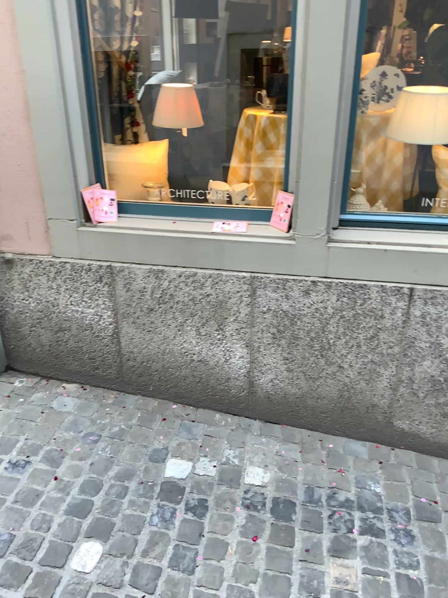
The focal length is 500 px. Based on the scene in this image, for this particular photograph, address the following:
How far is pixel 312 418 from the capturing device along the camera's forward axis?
7.37 feet

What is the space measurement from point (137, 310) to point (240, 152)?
3.00ft

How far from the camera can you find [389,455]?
7.09ft

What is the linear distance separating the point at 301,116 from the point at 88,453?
1.55 metres

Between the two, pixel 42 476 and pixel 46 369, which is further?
pixel 46 369

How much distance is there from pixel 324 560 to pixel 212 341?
950mm

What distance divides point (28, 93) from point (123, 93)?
0.50 meters

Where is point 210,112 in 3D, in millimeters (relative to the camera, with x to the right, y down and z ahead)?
(-91, -1262, 3469)

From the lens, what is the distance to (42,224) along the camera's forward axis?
2166 mm

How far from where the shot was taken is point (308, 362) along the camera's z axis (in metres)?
2.14

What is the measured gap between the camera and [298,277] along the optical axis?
2.00 m

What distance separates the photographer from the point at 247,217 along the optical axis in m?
2.12

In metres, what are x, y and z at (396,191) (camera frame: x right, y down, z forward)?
(0.81, -0.47, 2.30)

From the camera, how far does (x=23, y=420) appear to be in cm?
217

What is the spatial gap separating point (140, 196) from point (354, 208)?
0.96m

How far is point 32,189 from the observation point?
211 cm

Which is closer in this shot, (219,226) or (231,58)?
(219,226)

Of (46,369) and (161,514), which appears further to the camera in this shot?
(46,369)

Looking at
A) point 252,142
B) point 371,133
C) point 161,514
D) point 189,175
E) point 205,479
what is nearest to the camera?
point 161,514

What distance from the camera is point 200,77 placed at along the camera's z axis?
11.1 ft

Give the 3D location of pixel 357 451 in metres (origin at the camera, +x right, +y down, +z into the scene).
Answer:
(0.59, 0.69, 2.17)

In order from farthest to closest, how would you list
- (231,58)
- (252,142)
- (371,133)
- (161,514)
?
(231,58)
(252,142)
(371,133)
(161,514)

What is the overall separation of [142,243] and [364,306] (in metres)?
0.95
